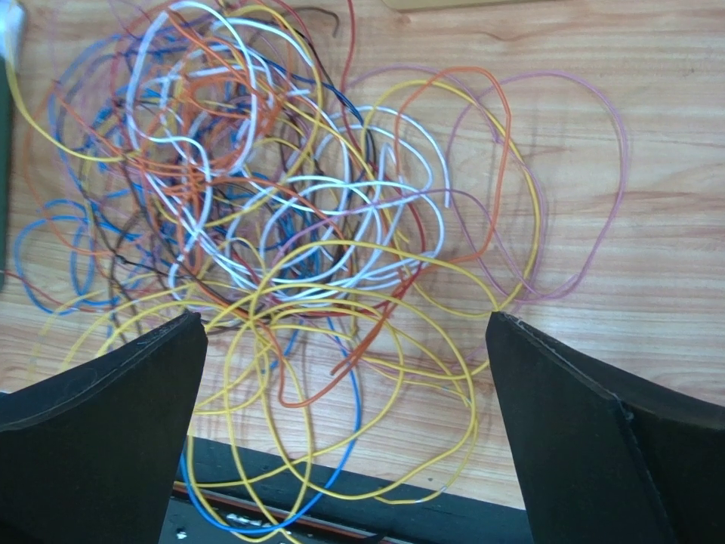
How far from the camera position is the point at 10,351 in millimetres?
337

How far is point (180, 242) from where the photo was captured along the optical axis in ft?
0.988

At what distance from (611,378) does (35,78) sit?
16.50 inches

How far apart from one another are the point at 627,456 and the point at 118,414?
8.9cm

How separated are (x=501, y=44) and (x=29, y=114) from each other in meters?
0.333

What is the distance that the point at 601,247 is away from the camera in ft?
0.821

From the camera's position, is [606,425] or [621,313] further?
[621,313]

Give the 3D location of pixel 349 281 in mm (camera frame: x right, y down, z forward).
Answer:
(-7, 5, 266)

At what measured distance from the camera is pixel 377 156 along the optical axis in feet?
0.928

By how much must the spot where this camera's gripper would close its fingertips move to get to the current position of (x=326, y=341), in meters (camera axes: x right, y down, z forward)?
(-0.015, 0.024, 0.132)

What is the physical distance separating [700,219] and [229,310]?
0.811 ft

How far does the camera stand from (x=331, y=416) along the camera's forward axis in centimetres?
27.8

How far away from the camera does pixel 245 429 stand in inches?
11.42

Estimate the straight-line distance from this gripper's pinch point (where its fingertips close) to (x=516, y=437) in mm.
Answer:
57

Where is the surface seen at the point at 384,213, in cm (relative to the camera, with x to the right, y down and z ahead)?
(1.2, -3.3, 27.9)

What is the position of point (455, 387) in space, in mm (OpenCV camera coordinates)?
(49, 62, 263)

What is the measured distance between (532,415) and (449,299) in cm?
15.5

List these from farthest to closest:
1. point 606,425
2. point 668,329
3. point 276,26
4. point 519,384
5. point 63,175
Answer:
1. point 63,175
2. point 276,26
3. point 668,329
4. point 519,384
5. point 606,425

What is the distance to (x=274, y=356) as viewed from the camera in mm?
289

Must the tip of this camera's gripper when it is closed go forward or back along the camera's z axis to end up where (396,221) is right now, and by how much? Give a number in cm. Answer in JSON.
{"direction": "forward", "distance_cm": 12.4}

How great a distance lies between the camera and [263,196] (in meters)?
0.277

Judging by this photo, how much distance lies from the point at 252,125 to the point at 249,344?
12.7 cm

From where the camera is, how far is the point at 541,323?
0.836ft

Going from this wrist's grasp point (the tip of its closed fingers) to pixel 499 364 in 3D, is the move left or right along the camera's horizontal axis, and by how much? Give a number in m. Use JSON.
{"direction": "right", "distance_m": 0.044}

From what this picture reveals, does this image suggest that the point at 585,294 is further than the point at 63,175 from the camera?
No

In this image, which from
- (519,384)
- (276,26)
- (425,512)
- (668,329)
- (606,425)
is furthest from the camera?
(276,26)

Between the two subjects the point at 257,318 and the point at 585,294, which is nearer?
the point at 585,294
